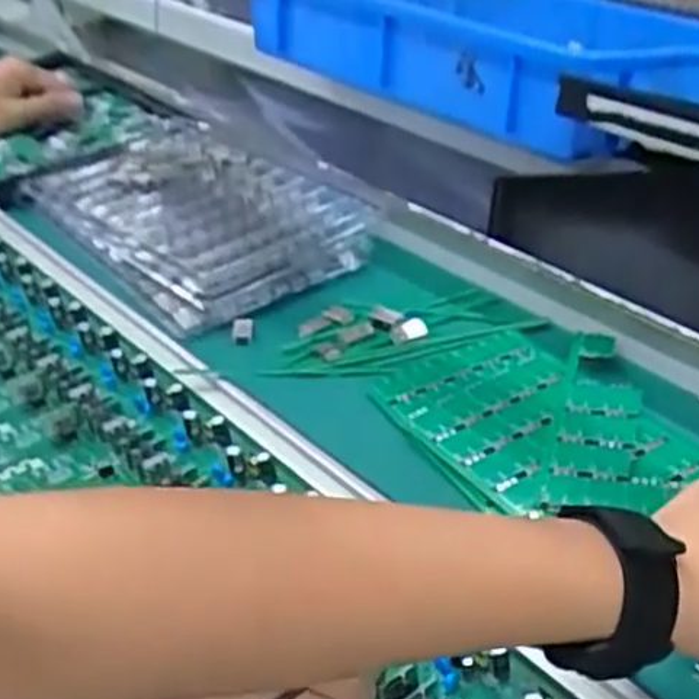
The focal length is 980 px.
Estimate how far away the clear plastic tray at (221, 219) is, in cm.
75.5
